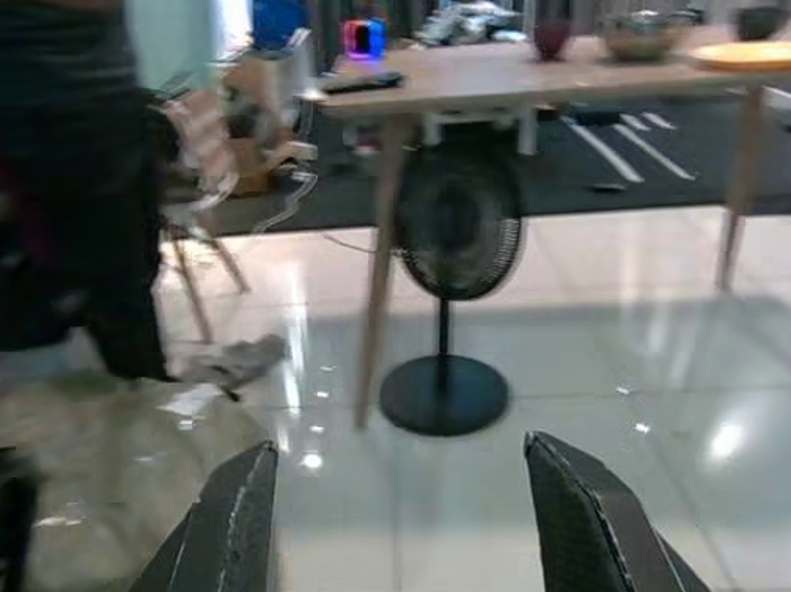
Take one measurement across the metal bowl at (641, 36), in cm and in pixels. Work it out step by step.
Real size ~ 14.6 cm
Opposite edges: (601, 36), (683, 36)
Size in pixels = 683 - 601 = 82 px
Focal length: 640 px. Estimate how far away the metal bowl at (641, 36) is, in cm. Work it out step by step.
Distance from the camera = focal length * real size / size in pixels = 640 * 14.6 / 82 = 114.0 cm
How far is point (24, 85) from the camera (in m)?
0.884
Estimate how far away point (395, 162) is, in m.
1.142
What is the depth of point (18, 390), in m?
0.981
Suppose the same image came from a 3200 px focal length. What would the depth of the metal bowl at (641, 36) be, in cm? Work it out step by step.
Distance from the camera = focal length * real size / size in pixels = 3200 * 14.6 / 82 = 569.8 cm
